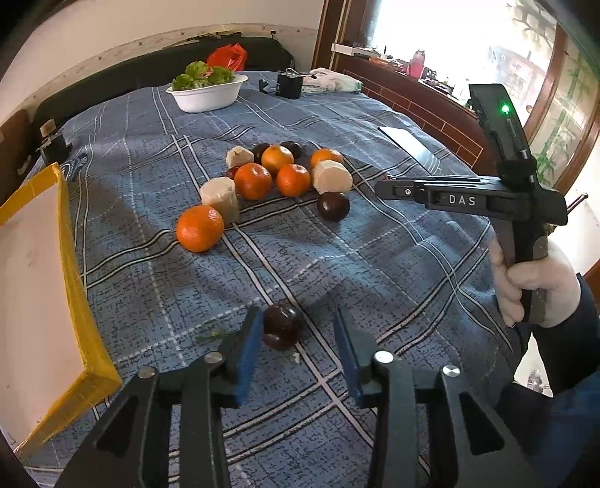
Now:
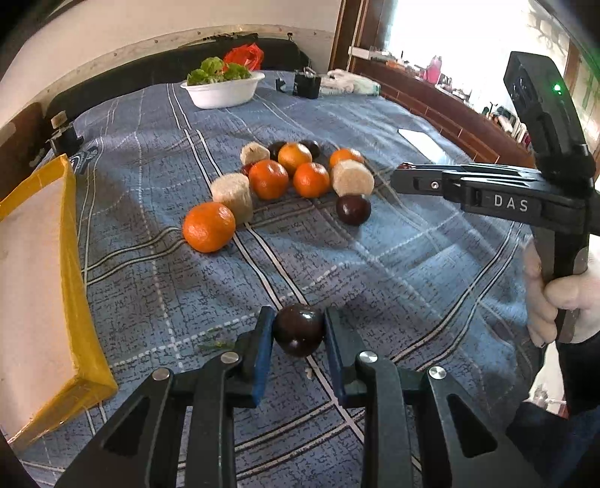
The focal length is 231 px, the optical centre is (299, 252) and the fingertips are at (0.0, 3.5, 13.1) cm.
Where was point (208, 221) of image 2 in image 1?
[198, 223]
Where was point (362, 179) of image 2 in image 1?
[341, 178]
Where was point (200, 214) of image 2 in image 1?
[191, 217]
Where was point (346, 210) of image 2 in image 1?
[326, 207]
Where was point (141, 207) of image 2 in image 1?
[135, 211]
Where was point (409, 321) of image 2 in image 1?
[386, 307]
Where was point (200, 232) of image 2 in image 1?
[191, 234]
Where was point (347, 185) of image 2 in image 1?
[327, 183]
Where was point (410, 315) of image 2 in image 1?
[387, 302]
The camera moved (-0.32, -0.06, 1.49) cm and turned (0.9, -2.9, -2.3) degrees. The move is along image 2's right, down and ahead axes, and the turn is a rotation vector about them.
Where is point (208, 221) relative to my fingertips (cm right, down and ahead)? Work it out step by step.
Match in image 1: (198, 223)
Lens distortion: small
With the camera's turn undone = (198, 223) rotated by (-0.9, 2.9, 2.3) degrees = (213, 224)
Shift in x = 213 - 208 = 5 px, too small to triangulate
Depth by eye ~ 14.2 cm
Right of the camera ~ -6.0 cm
Down from the camera ~ -2.0 cm
Offset = (right, down, depth) - fingertips = (-6.0, -2.0, 14.2) - (0.0, 3.5, 13.1) = (-6.0, -5.5, 1.1) cm
If I closed now, would that point be between the fingertips? no
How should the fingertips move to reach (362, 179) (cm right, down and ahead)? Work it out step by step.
Match in image 1: (341, 178)
Lens distortion: small
With the camera's turn undone = (341, 178) rotated by (-0.9, 2.9, 2.3) degrees = (356, 183)
Shift in x = 356 - 362 = -6 px, too small to triangulate
Depth by eye ~ 18.9 cm
Right of the camera ~ 5.5 cm
Down from the camera ~ -6.3 cm
Offset = (right, down, depth) - fingertips = (5.5, -6.3, 18.9) - (0.0, 3.5, 13.1) = (5.5, -9.8, 5.8) cm
If I closed now, would that point be between the fingertips? no
